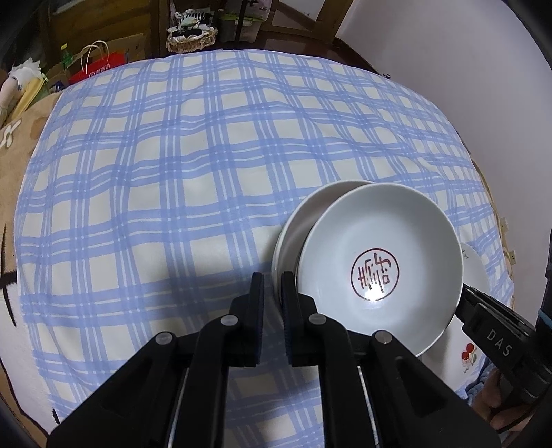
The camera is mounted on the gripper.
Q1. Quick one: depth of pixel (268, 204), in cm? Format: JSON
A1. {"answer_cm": 17.6}

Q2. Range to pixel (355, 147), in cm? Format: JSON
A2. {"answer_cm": 22.1}

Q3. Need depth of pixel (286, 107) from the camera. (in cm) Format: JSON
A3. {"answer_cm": 22.1}

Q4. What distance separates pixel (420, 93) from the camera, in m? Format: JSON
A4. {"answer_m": 0.988}

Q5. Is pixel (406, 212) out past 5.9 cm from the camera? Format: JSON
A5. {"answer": true}

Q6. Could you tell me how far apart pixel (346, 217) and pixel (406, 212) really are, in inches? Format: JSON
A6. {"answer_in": 1.9}

